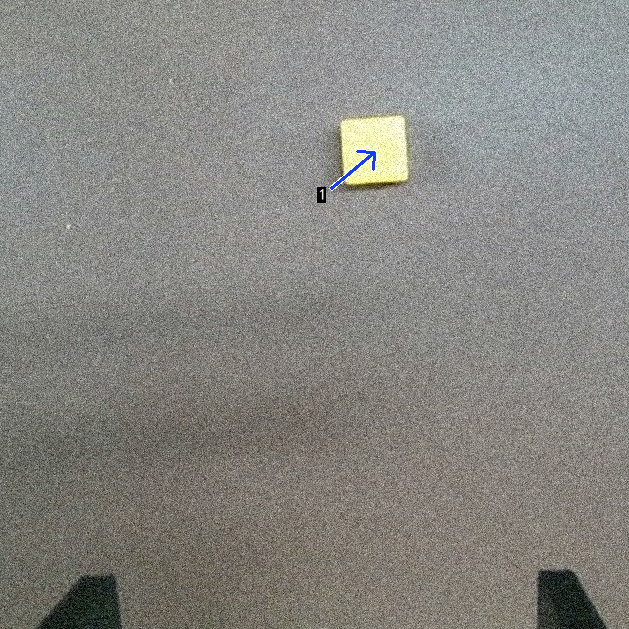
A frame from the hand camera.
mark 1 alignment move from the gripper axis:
Right 13 mm, up 148 mm
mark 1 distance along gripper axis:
414 mm
